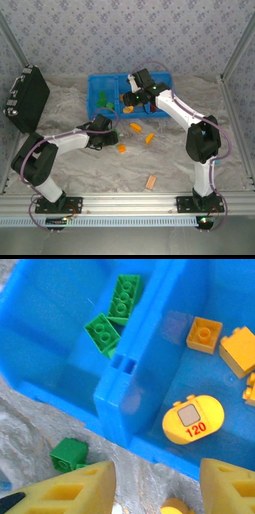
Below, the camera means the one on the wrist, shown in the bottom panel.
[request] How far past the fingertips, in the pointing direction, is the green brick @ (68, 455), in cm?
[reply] 12.1 centimetres
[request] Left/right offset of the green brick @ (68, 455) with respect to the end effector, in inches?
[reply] left: 4.0 inches
